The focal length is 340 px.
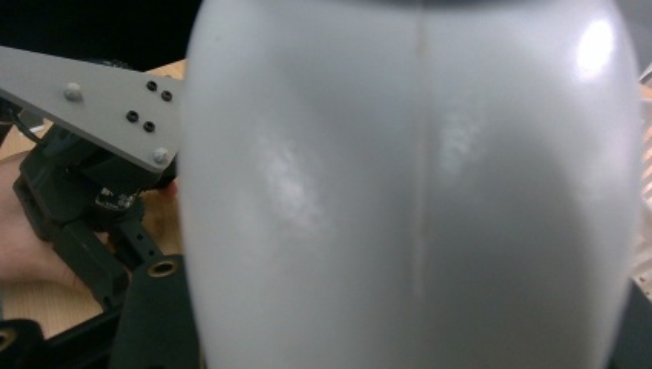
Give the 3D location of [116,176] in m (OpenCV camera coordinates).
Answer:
(-0.099, -0.004, 0.158)

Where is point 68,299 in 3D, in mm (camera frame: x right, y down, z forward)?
(-166, 74, 215)

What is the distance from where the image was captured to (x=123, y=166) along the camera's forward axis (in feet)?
0.506

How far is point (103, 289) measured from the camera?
15.7 cm

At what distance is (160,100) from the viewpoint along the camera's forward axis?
5.81 inches

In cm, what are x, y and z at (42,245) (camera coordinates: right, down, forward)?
(-14.4, 3.1, 16.8)

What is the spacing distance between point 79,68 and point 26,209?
81 millimetres

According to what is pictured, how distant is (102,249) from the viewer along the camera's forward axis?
6.21 inches

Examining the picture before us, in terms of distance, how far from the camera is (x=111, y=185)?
0.527 feet

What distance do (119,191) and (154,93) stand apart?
54mm

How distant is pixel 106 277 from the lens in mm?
155

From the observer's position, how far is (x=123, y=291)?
158 mm

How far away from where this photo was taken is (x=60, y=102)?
122mm

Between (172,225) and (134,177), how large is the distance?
9.8 cm

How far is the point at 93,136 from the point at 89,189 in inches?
1.79

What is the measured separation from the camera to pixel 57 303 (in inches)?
8.37
